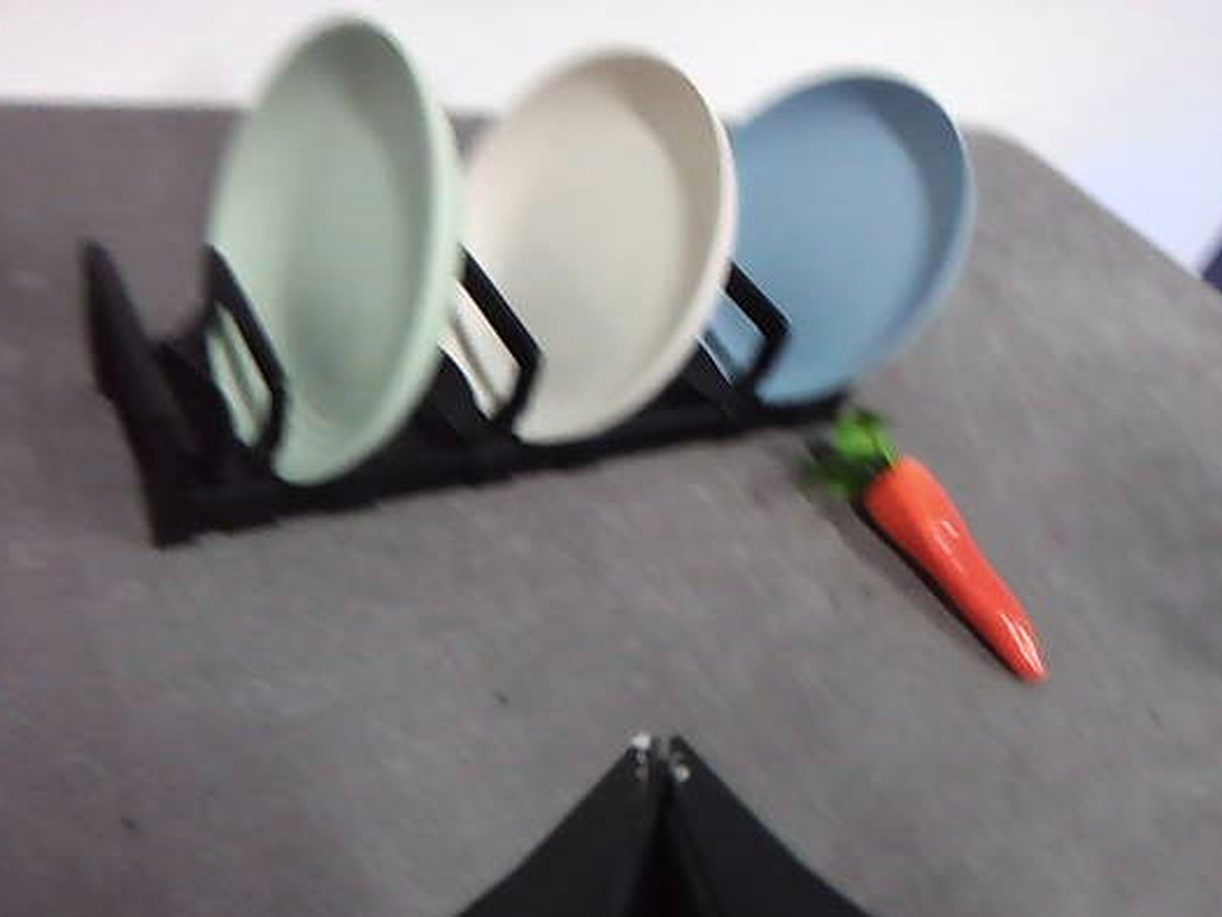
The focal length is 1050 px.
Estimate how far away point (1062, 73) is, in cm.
105.0
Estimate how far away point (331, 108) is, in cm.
48.8
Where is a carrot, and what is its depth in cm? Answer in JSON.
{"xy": [904, 499], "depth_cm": 57.1}
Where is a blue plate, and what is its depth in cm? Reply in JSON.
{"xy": [857, 180], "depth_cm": 61.3}
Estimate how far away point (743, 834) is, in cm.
10.3
